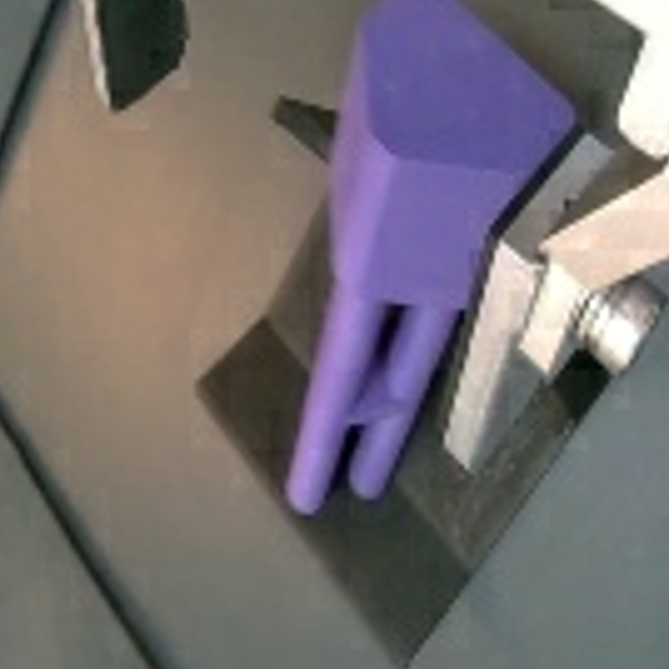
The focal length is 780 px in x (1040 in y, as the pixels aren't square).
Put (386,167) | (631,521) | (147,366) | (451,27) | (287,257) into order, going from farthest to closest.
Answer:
(147,366), (287,257), (631,521), (451,27), (386,167)

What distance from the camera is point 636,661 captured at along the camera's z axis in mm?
292

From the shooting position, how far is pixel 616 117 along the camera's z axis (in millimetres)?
285

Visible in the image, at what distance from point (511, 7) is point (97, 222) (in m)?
0.213

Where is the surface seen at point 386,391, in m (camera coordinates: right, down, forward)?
(0.017, 0.015, 0.270)

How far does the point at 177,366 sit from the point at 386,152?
214 millimetres

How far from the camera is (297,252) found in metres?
0.340

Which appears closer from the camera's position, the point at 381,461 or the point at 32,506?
the point at 381,461

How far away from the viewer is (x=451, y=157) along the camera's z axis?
187mm

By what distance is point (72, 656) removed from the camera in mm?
380

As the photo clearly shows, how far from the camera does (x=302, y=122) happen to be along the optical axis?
259 mm

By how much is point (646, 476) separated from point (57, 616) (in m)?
0.281

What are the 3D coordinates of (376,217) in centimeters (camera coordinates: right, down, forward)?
(1.0, -2.2, 19.5)

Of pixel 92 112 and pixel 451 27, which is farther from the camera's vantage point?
pixel 92 112

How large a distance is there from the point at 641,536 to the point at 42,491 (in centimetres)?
30.1

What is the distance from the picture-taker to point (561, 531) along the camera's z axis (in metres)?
0.301

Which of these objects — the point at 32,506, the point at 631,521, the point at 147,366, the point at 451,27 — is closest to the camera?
the point at 451,27

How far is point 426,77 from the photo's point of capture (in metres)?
0.198

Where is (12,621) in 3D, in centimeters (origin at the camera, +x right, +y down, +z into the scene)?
(-16.6, 11.1, 38.3)

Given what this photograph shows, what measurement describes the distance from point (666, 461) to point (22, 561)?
0.307 meters

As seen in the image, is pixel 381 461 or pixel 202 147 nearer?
pixel 381 461

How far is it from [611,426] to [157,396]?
0.679 ft

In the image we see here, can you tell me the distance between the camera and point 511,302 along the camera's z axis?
11.6cm
